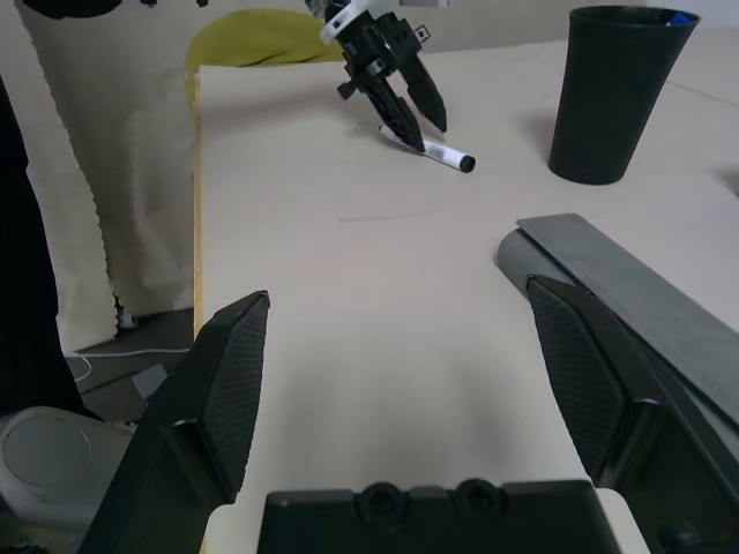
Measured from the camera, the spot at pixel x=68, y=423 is 12.6 in away.
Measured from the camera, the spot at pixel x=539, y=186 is 14.6 in away.
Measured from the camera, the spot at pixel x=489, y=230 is 12.6 in away.
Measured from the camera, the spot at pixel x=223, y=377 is 3.7 in away.
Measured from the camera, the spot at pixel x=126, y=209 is 41.7 in away.
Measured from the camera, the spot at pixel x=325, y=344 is 9.4 in away.
